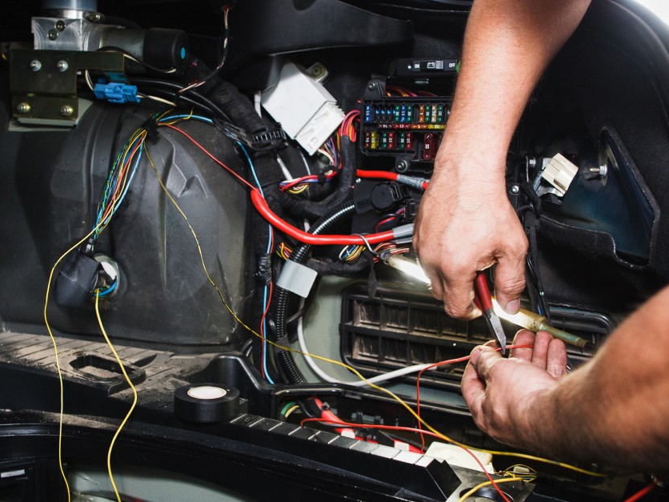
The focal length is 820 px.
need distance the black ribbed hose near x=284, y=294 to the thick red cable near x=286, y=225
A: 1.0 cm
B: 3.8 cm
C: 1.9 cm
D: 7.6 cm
D
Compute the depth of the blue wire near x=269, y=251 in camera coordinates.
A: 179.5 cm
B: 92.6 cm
B
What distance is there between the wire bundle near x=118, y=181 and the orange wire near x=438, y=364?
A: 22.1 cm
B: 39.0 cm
B
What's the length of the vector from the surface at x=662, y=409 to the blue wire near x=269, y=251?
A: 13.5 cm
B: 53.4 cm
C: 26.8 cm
B
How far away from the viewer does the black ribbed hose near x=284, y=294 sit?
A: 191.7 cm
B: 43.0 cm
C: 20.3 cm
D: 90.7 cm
D
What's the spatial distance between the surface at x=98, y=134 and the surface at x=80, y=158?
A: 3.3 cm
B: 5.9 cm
A
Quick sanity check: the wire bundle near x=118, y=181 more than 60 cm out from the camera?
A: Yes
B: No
A
